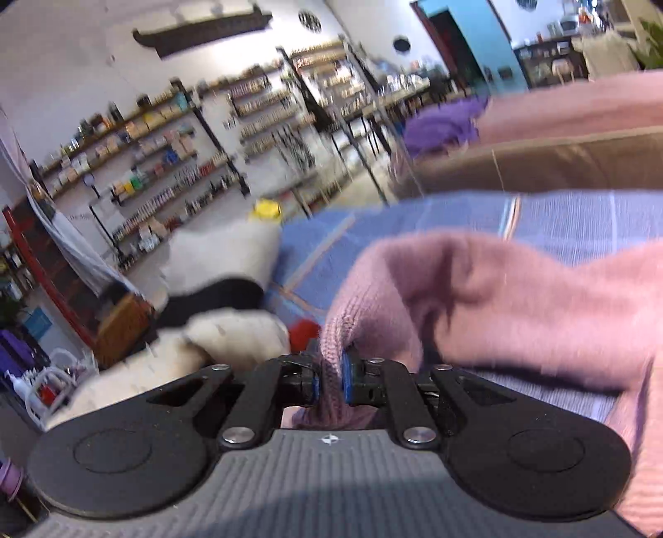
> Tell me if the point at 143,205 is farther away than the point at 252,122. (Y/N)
N
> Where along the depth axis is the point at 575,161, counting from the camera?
Approximately 0.58 m.
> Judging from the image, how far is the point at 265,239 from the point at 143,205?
~2.25 m
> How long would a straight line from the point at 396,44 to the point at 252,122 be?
Roughly 2.47 m.
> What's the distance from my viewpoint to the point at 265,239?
It's about 0.52 m away.
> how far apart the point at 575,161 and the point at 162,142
roughly 2.77 m
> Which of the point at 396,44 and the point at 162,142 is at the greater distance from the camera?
The point at 396,44 is deeper.
